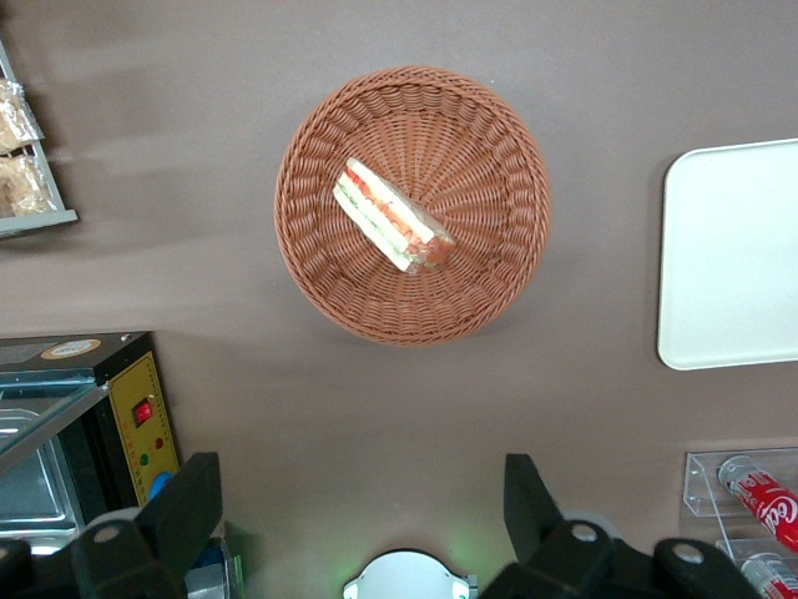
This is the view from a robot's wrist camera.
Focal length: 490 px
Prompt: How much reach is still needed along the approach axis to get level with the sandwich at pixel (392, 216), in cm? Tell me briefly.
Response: Around 32.7 centimetres to go.

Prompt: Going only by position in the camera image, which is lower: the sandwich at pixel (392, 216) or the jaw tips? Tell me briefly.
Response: In the camera image, the jaw tips appear lower than the sandwich at pixel (392, 216).

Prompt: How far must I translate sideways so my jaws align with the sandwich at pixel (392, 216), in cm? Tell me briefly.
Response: Close to 0.4 centimetres right.

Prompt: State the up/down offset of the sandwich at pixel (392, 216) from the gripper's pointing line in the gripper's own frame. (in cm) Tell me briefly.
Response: It's 8.7 centimetres up.

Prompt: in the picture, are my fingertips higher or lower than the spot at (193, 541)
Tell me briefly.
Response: The fingertips are higher in the picture.

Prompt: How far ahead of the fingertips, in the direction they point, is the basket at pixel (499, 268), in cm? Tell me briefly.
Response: Still 40.2 centimetres.

